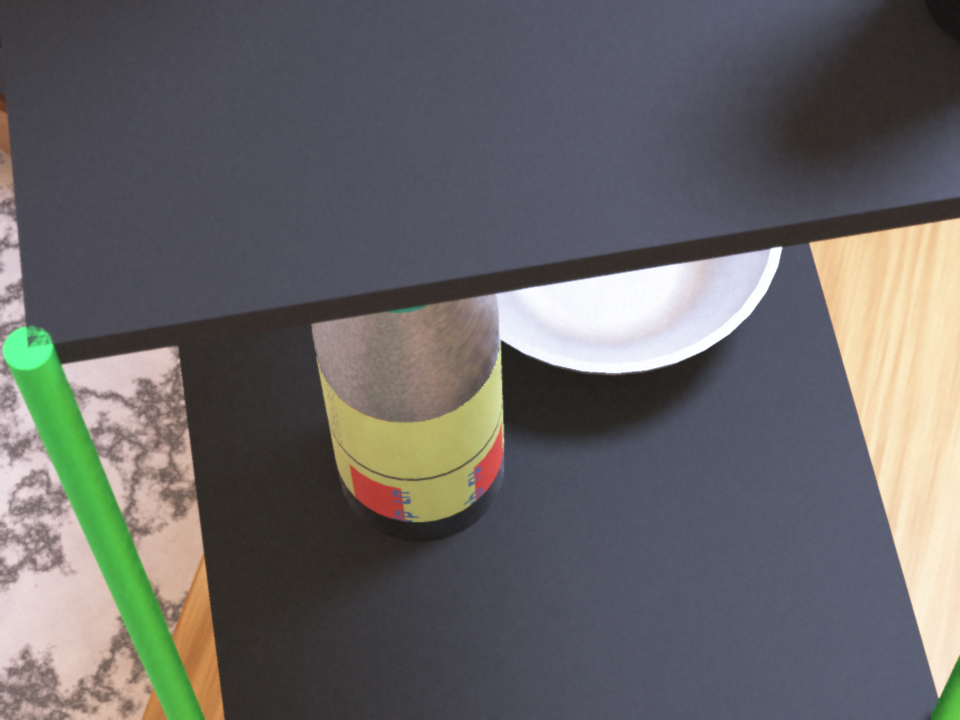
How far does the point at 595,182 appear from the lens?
384mm

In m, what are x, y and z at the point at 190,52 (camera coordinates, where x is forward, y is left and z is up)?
(0.399, 0.052, 0.055)

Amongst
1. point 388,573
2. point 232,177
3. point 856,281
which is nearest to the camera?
point 232,177

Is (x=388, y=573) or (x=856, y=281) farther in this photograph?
(x=856, y=281)

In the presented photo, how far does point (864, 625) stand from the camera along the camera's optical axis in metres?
0.66

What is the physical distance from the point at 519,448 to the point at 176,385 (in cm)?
139.3

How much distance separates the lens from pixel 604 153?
387mm

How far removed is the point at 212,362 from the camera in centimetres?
70.6

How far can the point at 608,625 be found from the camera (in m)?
0.66

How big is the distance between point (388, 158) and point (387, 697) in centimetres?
29.7

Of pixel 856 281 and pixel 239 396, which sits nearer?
pixel 239 396

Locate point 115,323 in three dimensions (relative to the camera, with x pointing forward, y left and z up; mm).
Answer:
(373, 61, 6)

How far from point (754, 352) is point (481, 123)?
0.33m

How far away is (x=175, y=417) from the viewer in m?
2.04

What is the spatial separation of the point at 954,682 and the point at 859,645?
4.9 centimetres

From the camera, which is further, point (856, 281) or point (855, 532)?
point (856, 281)

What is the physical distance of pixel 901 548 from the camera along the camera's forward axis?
3.275 feet

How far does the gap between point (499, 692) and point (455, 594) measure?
0.110 ft

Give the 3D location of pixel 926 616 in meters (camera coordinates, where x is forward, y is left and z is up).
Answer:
(0.983, -0.197, -0.113)

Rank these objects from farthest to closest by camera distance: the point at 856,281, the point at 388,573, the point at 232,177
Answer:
the point at 856,281
the point at 388,573
the point at 232,177

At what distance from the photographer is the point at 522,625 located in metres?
0.66

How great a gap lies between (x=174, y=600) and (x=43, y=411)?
1593 mm

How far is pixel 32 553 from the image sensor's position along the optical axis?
1976mm
